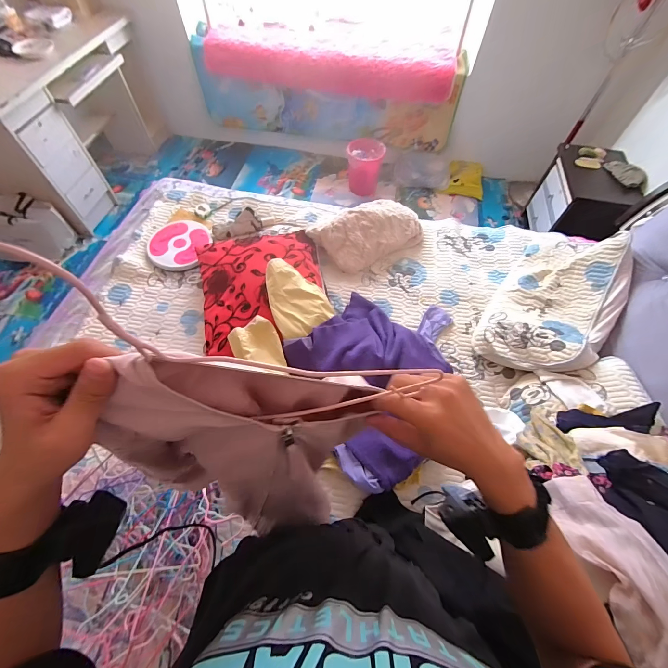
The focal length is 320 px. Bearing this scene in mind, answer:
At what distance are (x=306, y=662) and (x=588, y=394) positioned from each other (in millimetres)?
1037

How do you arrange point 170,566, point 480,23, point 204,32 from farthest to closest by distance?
1. point 204,32
2. point 480,23
3. point 170,566

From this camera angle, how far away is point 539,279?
47.85 inches

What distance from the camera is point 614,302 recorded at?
3.582ft

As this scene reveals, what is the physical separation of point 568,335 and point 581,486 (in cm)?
62.4

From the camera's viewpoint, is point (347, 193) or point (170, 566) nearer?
point (170, 566)

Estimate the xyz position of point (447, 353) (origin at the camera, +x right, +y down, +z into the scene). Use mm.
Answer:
(409, 69, 1153)

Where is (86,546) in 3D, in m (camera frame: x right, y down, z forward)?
(-0.211, 0.182, 0.273)

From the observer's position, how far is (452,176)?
2.150 m

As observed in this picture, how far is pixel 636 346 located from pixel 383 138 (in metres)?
1.907

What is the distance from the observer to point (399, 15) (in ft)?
6.645

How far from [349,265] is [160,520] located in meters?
1.029

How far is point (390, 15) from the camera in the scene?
204.6cm

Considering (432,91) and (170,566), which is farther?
(432,91)

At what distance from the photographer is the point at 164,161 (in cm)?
221.3

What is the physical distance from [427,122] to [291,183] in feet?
3.147

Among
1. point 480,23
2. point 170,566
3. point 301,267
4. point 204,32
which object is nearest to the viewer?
point 170,566

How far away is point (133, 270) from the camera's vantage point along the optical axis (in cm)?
124.4

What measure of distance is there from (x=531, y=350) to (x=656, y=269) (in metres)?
0.538

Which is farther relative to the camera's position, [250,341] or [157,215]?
[157,215]

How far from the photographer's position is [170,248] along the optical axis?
1297 mm

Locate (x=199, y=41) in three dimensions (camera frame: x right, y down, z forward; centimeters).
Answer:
(-78.3, -170.9, 186.7)

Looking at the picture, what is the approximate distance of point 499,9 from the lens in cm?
184.8
